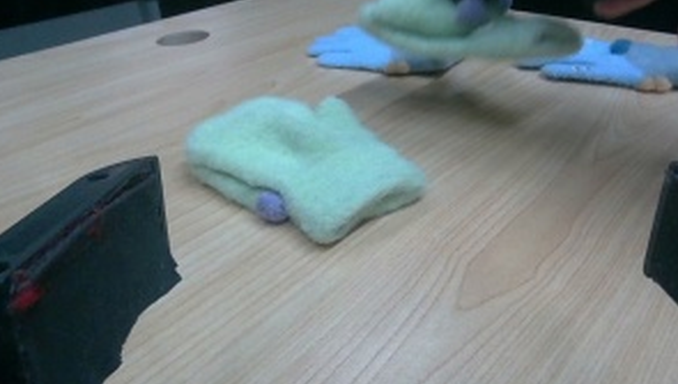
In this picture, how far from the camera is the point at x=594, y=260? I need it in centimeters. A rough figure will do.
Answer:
19 centimeters
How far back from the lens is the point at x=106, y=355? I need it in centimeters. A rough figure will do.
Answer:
8 centimeters
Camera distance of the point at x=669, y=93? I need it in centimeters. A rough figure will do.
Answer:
31 centimeters
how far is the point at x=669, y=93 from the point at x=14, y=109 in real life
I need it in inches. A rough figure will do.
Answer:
17 inches
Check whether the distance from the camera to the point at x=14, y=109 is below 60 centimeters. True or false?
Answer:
true
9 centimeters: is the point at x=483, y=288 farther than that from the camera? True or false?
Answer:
true
